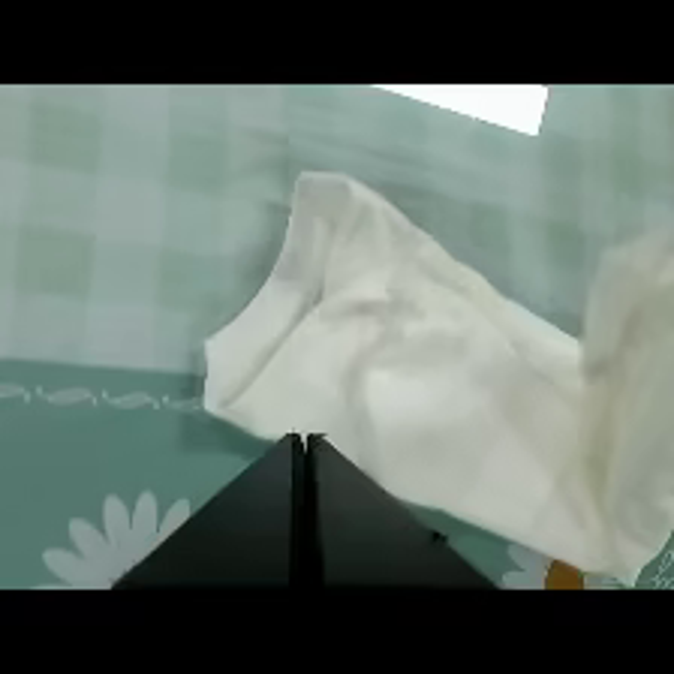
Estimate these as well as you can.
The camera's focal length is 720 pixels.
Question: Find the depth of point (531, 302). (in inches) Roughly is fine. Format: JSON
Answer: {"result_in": 22}

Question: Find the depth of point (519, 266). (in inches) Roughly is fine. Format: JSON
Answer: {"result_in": 22}

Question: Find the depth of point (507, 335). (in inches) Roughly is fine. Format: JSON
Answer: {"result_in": 21}

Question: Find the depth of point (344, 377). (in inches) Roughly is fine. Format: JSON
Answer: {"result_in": 18}

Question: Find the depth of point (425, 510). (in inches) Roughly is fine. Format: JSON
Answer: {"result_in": 19}

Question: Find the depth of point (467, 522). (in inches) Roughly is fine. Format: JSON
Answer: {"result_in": 20}

